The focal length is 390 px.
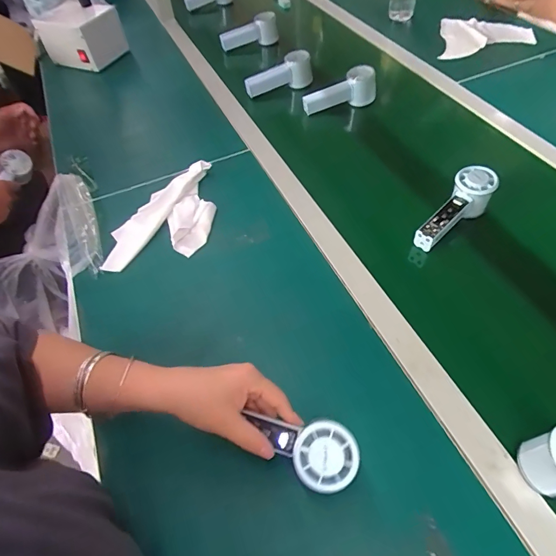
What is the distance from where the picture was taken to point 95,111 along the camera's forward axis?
99.9cm

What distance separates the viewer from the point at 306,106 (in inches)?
31.35

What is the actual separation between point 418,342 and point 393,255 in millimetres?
613

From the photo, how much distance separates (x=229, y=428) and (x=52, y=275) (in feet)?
2.183

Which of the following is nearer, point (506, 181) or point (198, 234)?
point (198, 234)

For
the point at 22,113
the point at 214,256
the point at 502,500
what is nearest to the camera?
the point at 502,500

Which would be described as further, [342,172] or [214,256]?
[342,172]

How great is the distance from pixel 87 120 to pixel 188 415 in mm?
950

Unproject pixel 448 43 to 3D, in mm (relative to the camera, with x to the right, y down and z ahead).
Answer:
(421, -579, 954)

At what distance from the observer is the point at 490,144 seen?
36.35 inches

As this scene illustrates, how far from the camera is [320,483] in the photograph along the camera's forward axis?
0.341 meters

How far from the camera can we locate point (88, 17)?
35.65 inches

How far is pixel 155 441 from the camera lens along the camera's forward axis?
0.410 metres

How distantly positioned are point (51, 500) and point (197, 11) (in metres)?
1.340

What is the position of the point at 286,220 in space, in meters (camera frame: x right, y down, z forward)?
(0.014, -0.091, 0.605)

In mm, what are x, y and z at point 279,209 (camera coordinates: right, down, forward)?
(2, -109, 617)

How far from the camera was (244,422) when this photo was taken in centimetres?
35.9

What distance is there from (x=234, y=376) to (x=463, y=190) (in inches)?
17.17

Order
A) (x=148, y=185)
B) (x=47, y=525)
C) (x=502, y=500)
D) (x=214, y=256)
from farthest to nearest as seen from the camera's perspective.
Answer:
(x=148, y=185), (x=214, y=256), (x=502, y=500), (x=47, y=525)

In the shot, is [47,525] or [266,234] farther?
[266,234]

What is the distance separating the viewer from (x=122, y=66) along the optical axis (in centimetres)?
101.7

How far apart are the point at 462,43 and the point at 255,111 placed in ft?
1.799

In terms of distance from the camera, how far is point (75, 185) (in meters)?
0.683
